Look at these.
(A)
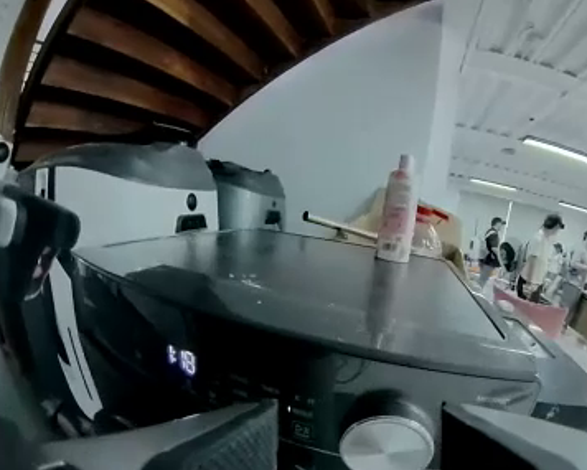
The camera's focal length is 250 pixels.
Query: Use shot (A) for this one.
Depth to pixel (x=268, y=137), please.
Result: 1.783m
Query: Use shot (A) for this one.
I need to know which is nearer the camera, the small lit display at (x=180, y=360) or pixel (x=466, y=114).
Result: the small lit display at (x=180, y=360)
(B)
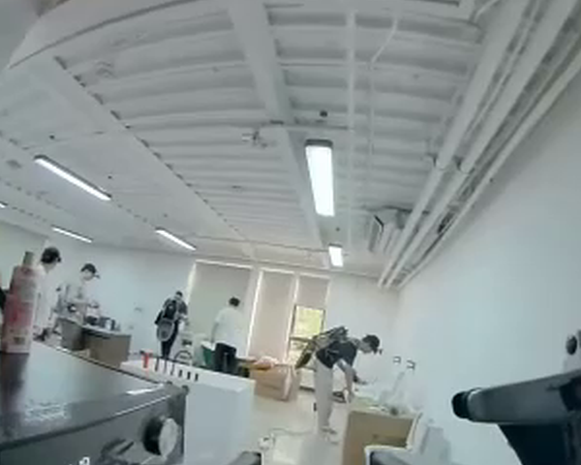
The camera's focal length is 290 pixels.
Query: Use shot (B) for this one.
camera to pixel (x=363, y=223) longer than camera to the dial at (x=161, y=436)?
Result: yes
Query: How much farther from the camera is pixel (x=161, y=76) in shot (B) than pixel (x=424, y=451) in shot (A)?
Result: 2.087m
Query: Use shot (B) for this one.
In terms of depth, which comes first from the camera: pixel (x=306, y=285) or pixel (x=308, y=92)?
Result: pixel (x=308, y=92)
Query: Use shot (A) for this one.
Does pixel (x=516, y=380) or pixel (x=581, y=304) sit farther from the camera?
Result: pixel (x=581, y=304)
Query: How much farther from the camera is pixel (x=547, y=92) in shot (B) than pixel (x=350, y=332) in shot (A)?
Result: 1.063m
